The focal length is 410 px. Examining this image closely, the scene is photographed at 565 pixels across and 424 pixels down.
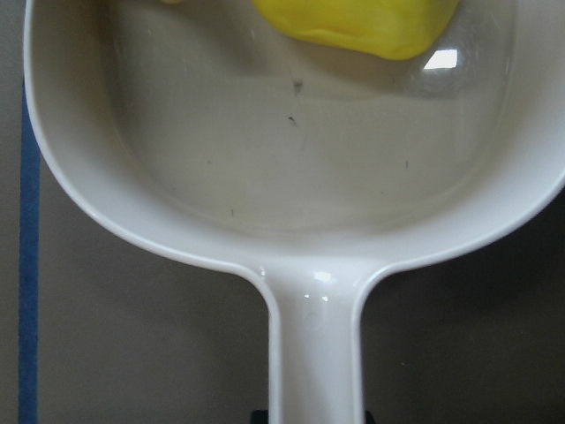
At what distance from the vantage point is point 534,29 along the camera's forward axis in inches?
7.53

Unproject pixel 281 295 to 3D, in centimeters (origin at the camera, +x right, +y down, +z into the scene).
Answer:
(-0.1, 2.7, 13.6)

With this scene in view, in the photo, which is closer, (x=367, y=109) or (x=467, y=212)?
(x=467, y=212)

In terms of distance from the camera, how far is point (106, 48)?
0.197 m

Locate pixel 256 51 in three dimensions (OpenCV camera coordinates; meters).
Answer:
(-0.013, -0.079, 0.199)

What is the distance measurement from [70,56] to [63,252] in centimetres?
9.3

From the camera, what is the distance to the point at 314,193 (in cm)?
19.8

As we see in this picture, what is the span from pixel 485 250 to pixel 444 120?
67 millimetres

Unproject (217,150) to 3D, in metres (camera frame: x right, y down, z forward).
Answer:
(-0.032, -0.031, 0.199)

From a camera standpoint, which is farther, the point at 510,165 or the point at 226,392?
the point at 226,392

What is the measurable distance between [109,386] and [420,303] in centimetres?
16.0

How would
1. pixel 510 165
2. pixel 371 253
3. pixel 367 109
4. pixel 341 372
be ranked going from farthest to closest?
1. pixel 367 109
2. pixel 510 165
3. pixel 371 253
4. pixel 341 372

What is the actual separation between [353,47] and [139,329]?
16.8 centimetres

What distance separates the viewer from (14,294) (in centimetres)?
20.6

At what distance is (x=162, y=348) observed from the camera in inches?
8.05

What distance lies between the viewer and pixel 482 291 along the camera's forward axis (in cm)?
20.1

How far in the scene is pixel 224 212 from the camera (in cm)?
19.8

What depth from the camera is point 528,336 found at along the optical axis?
7.91 inches

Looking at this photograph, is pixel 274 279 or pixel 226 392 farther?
pixel 226 392

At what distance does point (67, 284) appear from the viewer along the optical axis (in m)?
0.205

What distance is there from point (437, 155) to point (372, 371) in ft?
0.362

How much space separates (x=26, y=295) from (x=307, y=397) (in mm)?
158

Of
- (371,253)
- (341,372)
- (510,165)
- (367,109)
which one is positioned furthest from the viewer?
(367,109)
